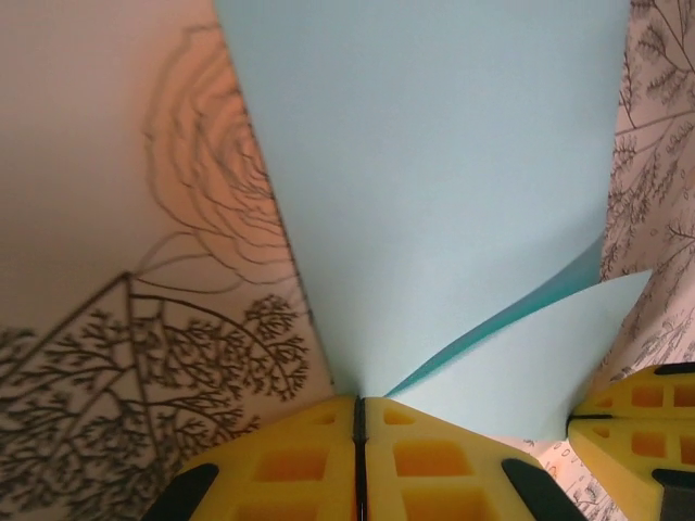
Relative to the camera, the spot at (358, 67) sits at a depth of 7.0 cm.
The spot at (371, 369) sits 9.4 cm from the camera.
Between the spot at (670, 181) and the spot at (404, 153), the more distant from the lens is the spot at (670, 181).
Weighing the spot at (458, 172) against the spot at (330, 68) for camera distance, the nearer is the spot at (330, 68).
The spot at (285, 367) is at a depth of 8.0 cm.
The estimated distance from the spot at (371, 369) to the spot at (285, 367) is 2.2 cm.
